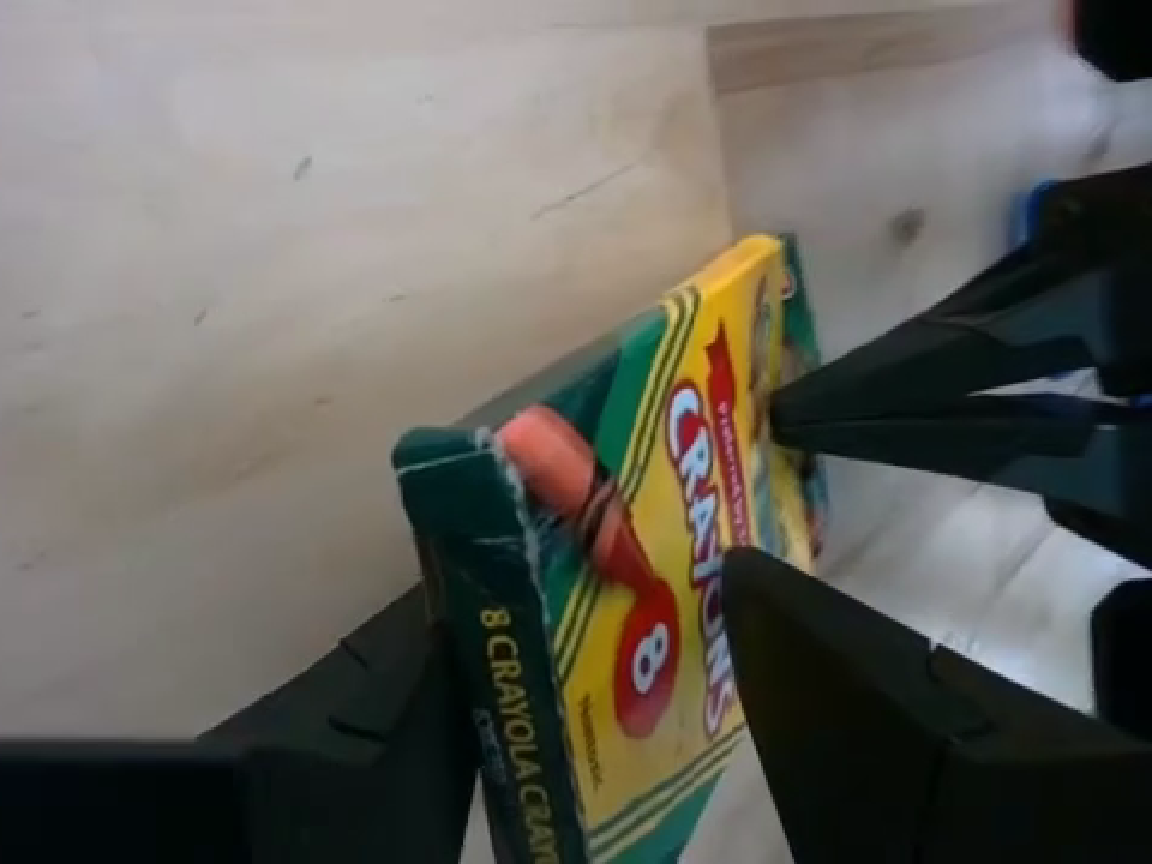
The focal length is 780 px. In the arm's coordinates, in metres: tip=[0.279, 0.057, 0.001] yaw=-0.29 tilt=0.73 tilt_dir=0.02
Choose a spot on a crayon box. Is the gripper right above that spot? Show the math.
Crayon box: pixel (584, 493)
Spot straight below the gripper: (618, 574)
Offset right in the image ≈ -0.016 m
Offset up in the image ≈ 0.015 m
Image right, in the arm's axes = (cos(yaw), sin(yaw)) = (cos(-0.29), sin(-0.29)) = (0.958, -0.286)
Image up, in the arm's axes = (-sin(yaw), cos(yaw)) = (0.286, 0.958)
Move = offset right × image right + offset up × image up = -0.016 × (0.958, -0.286) + 0.015 × (0.286, 0.958) = (-0.011, 0.019) m
Target = tip + move = (0.279, 0.057) + (-0.011, 0.019) = (0.268, 0.076) m
Distance to move = √((-0.011)² + 0.019²) = 0.022 m
Lined up (within 0.02 m)? 0.022 ≥ 0.02, so no
